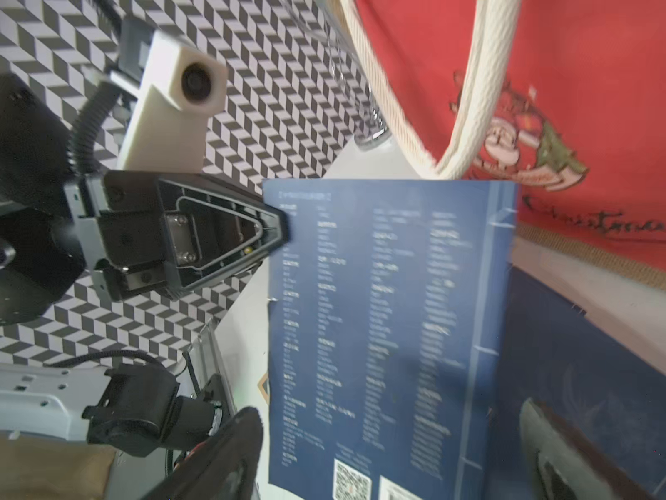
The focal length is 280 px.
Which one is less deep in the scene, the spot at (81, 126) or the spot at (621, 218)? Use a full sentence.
Looking at the spot at (81, 126) and the spot at (621, 218), what sits nearer the lens is the spot at (621, 218).

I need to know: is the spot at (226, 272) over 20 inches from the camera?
No.

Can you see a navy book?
Yes.

